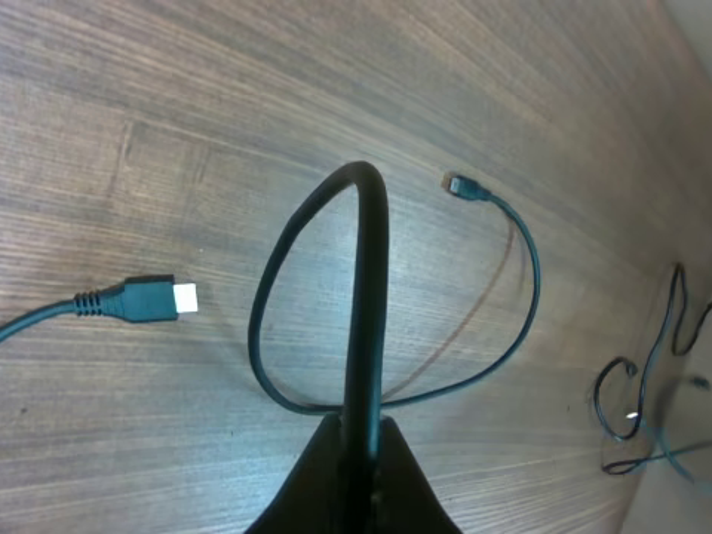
Input: how far away is the white-tipped plug at (171, 298) from the camera in this shot
A: 247 millimetres
B: 465 millimetres
C: 70 millimetres
D: 131 millimetres
Output: A
Input: Find the distance between the surface at (209, 429) and the camera.
A: 286 millimetres
B: 601 millimetres
Output: A
Input: Checking: how far is the surface at (126, 307) from my camera right now?
A: 385 millimetres
B: 88 millimetres
C: 144 millimetres
D: 236 millimetres
Output: D
Input: Estimate the camera's range to the surface at (150, 352).
A: 122 millimetres
B: 522 millimetres
C: 252 millimetres
D: 1080 millimetres
Output: C
